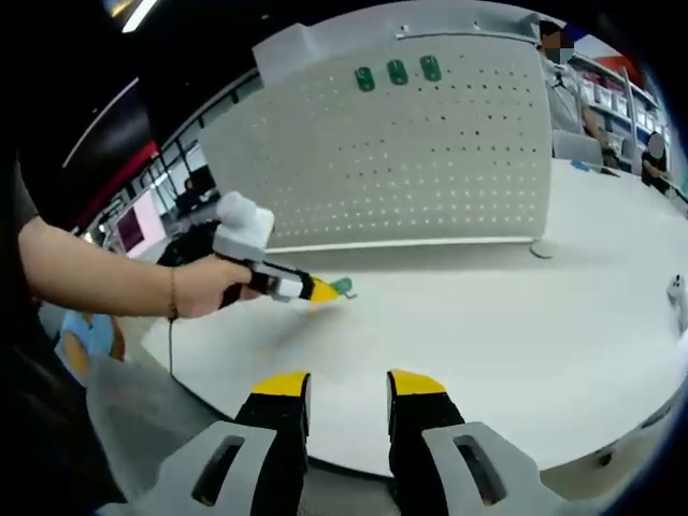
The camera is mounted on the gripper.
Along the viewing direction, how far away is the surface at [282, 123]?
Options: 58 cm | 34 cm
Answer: 34 cm
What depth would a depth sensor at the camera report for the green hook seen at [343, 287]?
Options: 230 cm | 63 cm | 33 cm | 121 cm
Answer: 33 cm
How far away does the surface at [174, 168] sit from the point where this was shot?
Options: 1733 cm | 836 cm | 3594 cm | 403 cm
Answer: 403 cm
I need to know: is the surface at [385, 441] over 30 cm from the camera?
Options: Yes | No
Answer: No
